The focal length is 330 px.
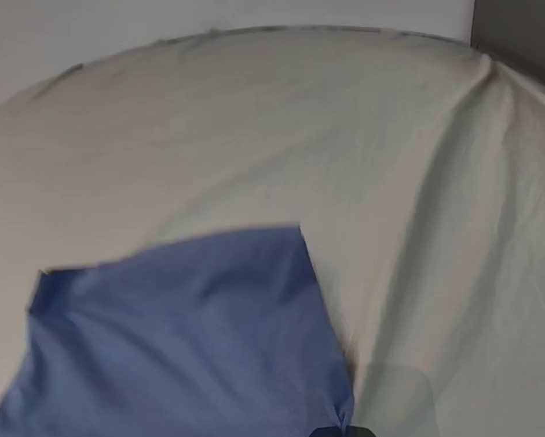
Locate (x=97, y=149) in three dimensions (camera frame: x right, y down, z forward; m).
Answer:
(-0.211, -0.091, 0.368)

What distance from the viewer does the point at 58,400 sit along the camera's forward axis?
0.463 feet

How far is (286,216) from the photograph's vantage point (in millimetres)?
220

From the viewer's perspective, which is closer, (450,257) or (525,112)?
(450,257)

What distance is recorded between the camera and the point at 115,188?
0.286 meters

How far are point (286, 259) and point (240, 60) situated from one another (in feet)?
1.747

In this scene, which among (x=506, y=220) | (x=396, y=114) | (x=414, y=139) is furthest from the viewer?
(x=396, y=114)

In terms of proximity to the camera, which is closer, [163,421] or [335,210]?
[163,421]

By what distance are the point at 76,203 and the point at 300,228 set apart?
221 mm

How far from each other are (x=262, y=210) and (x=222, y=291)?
0.071 metres

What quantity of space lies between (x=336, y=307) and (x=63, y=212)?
26.1 cm

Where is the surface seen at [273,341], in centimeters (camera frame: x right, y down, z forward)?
(-0.1, 6.0, 15.5)

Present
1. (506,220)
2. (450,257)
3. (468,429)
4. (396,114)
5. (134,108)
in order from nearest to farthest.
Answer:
(468,429) → (450,257) → (506,220) → (396,114) → (134,108)

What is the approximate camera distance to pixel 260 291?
0.174m

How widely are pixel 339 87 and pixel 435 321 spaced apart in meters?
0.353

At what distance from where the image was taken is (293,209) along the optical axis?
224mm

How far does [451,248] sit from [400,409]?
0.357 ft

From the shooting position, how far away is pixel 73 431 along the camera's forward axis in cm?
12.8

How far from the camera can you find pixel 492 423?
102mm

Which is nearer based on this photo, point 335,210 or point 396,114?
point 335,210

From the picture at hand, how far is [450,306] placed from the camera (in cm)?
15.1

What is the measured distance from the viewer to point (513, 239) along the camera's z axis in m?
0.183

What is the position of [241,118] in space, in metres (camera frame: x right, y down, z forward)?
(-0.036, -0.110, 0.360)
